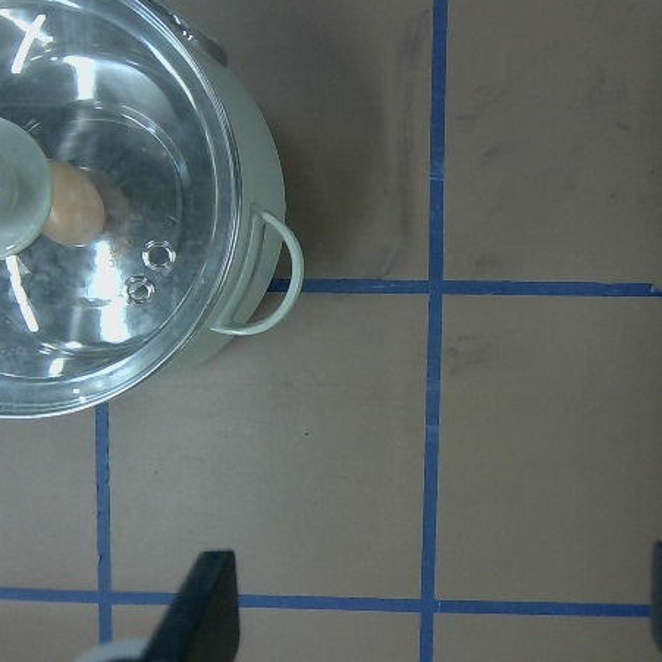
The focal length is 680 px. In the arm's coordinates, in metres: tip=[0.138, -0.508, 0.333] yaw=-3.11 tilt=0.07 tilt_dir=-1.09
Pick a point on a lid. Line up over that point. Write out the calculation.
Lid: at (34, 44)
Where the gripper would land: (421, 378)
Offset right in the image ≈ -0.226 m
Offset up in the image ≈ 0.213 m
Image right, in the arm's axes = (cos(yaw), sin(yaw)) = (cos(-3.11), sin(-3.11)) = (-1.000, -0.032)
Image up, in the arm's axes = (-sin(yaw), cos(yaw)) = (0.032, -1.000)
Move = offset right · image right + offset up · image up = -0.226 · (-1.000, -0.032) + 0.213 · (0.032, -1.000) = (0.233, -0.206) m
Target = tip + move = (0.138, -0.508) + (0.233, -0.206) = (0.371, -0.714) m
Length of the move = √(0.233² + (-0.206)²) = 0.311 m
Lined up before the move (within 0.02 m)? 0.311 ≥ 0.02, so no
